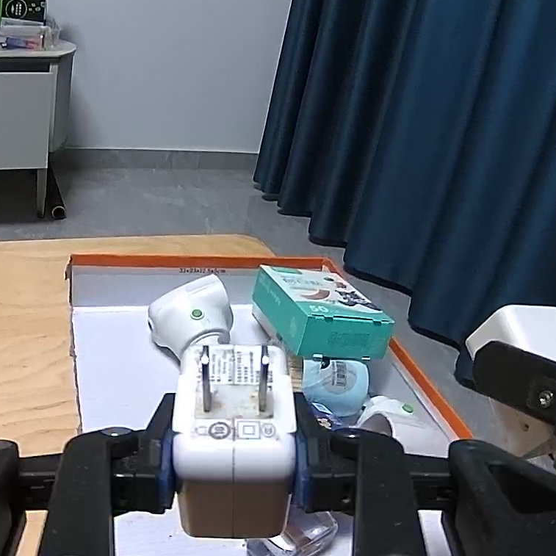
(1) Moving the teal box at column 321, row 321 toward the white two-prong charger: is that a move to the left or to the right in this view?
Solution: Left
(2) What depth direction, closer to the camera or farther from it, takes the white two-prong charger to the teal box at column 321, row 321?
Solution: Farther
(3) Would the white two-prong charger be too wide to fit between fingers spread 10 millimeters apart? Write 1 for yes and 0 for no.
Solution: 1
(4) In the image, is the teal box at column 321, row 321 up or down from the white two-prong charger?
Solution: Up
